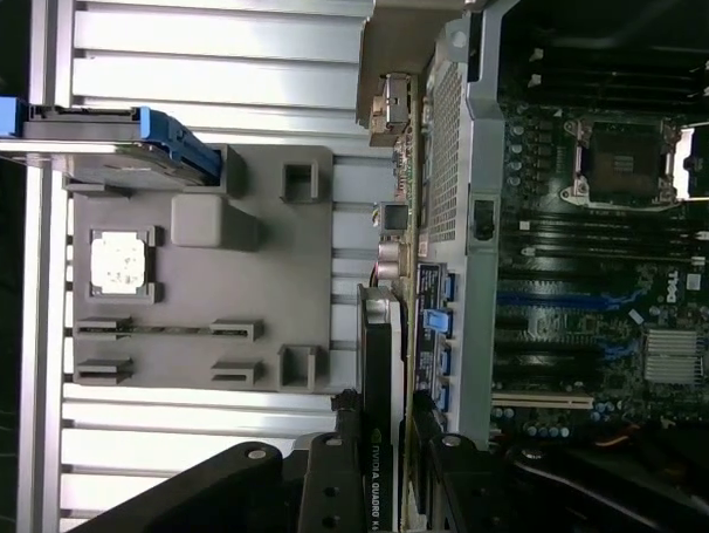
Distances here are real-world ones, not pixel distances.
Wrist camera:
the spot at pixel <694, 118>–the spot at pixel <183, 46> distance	435 mm
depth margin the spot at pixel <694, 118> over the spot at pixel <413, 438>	249 mm
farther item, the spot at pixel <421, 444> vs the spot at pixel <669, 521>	The spot at pixel <421, 444>
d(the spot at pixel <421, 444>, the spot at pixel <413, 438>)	14 mm
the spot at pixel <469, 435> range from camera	228 mm
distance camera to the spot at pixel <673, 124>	371 mm
